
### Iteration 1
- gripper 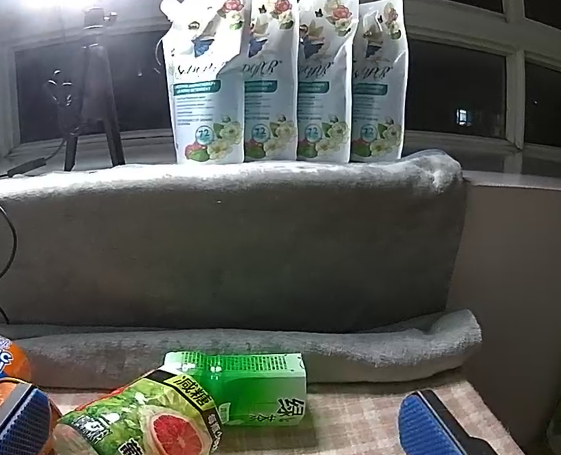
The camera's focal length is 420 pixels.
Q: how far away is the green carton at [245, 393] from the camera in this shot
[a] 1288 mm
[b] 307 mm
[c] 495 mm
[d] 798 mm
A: b

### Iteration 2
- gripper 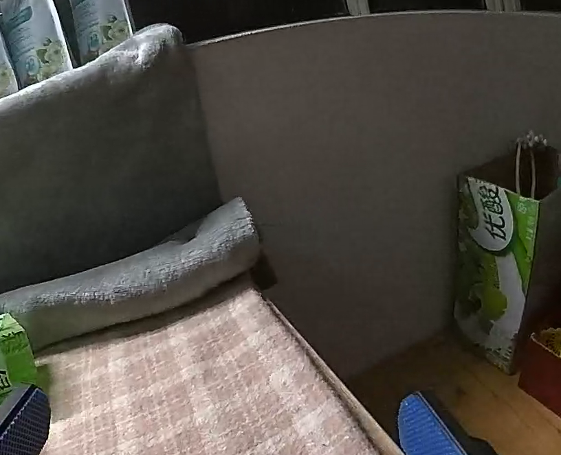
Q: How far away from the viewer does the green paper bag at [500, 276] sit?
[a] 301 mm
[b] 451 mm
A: b
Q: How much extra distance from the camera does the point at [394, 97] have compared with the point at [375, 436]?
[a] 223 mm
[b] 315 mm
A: a
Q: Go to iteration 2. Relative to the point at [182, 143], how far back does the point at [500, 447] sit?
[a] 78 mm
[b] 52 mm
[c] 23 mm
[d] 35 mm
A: b

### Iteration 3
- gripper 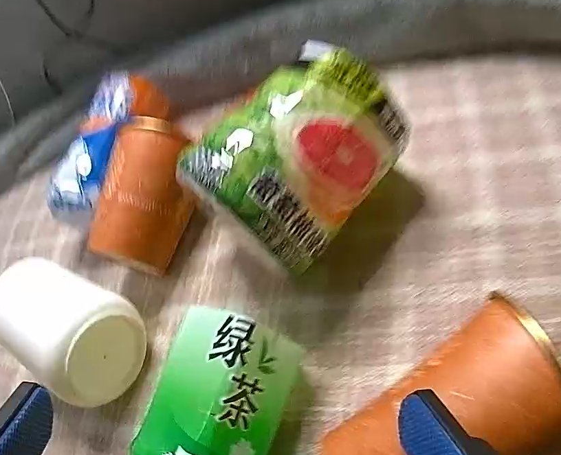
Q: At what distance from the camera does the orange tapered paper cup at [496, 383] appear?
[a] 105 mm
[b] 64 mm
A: a
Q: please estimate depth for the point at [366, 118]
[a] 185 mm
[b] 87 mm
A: a
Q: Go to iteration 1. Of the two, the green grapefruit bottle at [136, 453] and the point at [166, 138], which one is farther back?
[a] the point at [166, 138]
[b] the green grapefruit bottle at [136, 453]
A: a

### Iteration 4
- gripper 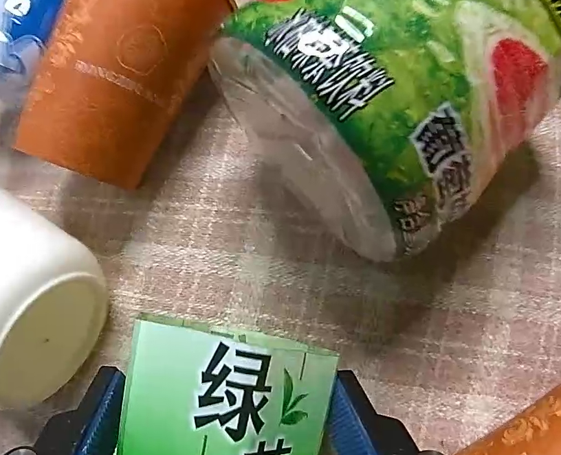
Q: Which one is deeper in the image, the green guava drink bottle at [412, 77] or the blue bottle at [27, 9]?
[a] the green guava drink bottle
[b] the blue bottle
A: b
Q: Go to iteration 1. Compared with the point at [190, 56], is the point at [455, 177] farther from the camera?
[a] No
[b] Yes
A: a

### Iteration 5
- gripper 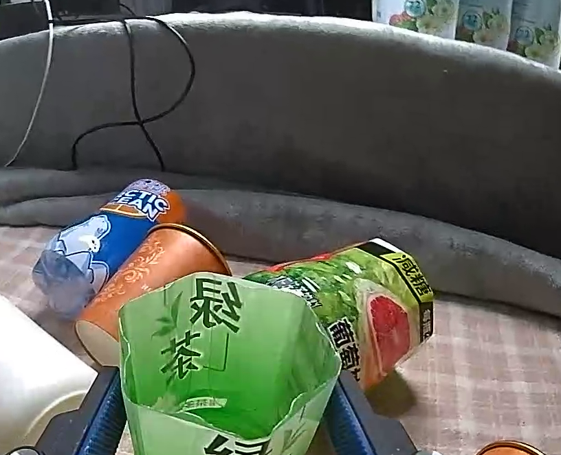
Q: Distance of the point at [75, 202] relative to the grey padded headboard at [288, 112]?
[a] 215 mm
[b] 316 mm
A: a
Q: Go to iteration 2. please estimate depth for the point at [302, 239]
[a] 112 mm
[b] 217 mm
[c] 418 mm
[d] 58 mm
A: c

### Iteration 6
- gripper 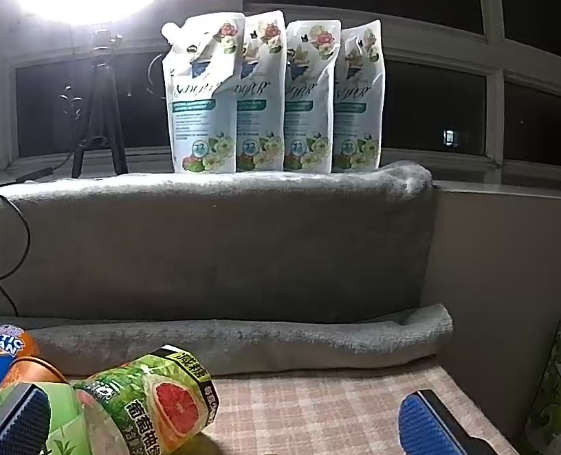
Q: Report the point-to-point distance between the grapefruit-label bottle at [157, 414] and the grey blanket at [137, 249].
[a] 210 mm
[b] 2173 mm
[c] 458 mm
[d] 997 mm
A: a
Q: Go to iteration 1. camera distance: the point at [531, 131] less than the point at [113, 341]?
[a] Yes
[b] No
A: b
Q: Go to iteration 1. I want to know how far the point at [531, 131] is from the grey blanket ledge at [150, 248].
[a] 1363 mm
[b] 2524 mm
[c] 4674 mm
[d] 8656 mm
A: a
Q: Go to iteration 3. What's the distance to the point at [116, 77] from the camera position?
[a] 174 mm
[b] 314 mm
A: b
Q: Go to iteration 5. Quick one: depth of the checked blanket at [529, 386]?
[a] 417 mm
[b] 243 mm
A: b
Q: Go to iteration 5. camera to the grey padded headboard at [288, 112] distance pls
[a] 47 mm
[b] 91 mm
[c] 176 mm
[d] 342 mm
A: d
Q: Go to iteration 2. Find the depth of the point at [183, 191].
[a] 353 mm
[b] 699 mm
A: a
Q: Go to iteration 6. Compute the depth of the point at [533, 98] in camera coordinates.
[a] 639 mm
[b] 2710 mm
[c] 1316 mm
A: c
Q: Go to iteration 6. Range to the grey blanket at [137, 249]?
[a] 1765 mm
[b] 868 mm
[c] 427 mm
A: c
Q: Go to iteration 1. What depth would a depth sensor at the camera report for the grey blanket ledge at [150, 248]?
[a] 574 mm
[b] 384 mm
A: b
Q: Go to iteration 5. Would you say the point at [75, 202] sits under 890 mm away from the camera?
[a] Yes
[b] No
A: a
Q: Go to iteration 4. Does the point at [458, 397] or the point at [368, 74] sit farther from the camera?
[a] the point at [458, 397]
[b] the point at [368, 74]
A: a
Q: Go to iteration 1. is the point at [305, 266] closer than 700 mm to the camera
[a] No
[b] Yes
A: b
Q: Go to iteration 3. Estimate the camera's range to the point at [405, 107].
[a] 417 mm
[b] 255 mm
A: b
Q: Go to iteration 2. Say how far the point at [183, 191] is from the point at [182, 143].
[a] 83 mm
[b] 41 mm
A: b
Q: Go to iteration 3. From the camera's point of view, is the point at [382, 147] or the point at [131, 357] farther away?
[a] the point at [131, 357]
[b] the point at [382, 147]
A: a
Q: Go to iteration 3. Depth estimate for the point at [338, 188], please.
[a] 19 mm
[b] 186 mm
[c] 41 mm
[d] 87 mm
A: b
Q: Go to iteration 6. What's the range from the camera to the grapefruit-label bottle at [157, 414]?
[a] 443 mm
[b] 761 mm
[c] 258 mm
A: c
